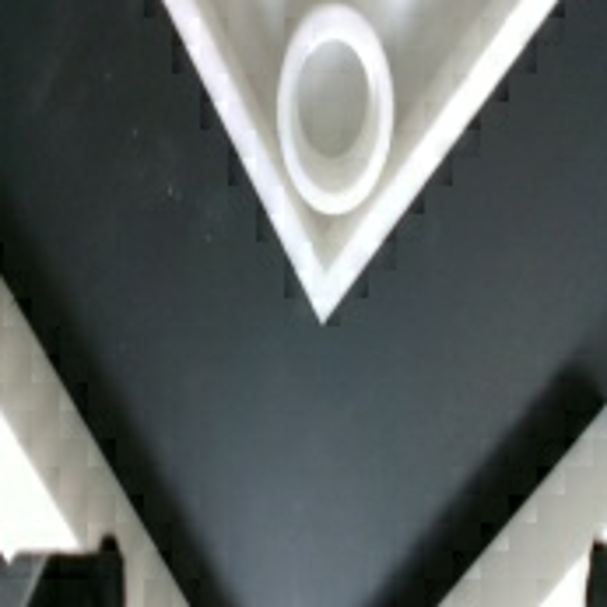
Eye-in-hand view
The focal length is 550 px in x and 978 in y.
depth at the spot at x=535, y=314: 0.197 m
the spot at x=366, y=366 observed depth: 0.198 m
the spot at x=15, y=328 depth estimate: 0.182 m
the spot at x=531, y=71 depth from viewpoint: 0.182 m
